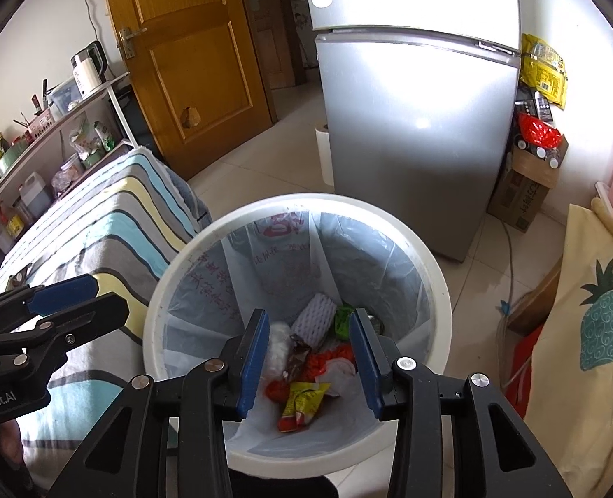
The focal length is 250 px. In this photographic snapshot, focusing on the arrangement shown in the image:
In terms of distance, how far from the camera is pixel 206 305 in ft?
0.811

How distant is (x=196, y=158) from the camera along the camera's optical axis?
1.279 m

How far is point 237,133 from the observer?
4.650 feet

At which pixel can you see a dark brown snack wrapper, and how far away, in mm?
[298, 354], 274 mm

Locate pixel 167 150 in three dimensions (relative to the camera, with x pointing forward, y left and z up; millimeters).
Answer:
(1131, 736, 527)

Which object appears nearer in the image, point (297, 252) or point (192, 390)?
point (192, 390)

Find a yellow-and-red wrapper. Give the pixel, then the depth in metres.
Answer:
(302, 401), 0.220 metres

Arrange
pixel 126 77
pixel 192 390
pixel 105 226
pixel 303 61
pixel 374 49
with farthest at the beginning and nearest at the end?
pixel 303 61, pixel 126 77, pixel 374 49, pixel 105 226, pixel 192 390

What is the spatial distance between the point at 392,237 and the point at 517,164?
734mm

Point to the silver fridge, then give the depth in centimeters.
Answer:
(416,133), 49.3 centimeters

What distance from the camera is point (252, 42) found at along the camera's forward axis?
1.133 meters

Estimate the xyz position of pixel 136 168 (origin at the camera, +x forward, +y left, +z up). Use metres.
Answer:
(0.334, 0.281, 0.135)

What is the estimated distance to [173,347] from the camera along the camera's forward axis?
0.609 feet

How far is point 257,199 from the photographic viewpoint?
1.060m

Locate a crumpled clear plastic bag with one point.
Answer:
(278, 347)

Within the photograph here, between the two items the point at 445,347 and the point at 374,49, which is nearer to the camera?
the point at 445,347

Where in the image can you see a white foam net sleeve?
(315, 315)

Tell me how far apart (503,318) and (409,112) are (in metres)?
0.603

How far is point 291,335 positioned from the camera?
29.2cm

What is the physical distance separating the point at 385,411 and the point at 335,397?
0.206 metres

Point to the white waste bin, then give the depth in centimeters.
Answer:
(296,208), 25.5 centimeters

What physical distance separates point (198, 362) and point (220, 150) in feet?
4.669

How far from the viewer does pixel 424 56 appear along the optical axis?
346 millimetres
